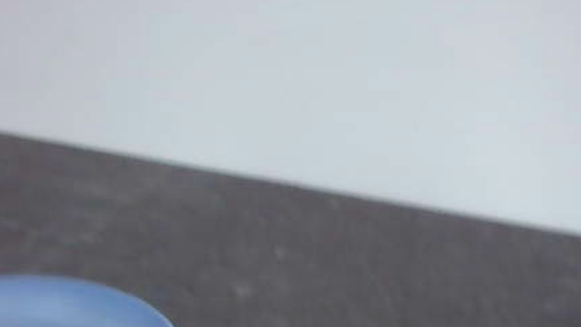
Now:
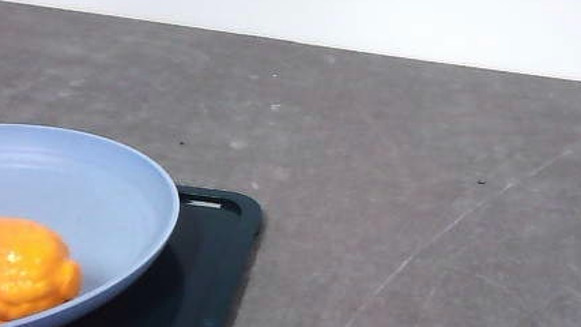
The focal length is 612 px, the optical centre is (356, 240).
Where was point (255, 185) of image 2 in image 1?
out of view
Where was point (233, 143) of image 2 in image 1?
[238, 291]
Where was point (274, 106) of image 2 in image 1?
[278, 253]
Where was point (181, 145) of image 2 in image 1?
[190, 291]
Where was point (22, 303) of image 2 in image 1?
out of view
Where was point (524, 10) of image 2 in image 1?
[511, 167]
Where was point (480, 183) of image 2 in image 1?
out of view
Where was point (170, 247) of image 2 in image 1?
out of view
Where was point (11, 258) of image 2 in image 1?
out of view
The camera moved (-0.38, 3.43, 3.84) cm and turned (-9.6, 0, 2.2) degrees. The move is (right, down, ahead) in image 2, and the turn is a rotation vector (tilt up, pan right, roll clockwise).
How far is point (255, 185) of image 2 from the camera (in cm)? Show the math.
Same point in image 1: out of view, so can't triangulate
Estimated depth ≈ 41.9 cm
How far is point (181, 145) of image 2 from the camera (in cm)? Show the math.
Same point in image 1: (190, 291)
Lens distortion: small
Without the rotation = (190, 291) rotated by (9.6, 0, -2.2) degrees = (190, 195)
Parallax in y = 195 - 145 = 50 px
Pixels from centre = 195 - 240 = -45 px
Depth = (focal length * move down - pixels from centre * move ahead) / parallax = (612 * 3.43 - (-45) * 3.84) / 50 = (2099.16 - (-172.8)) / 50 = 2271.96 / 50 = 45.4 cm
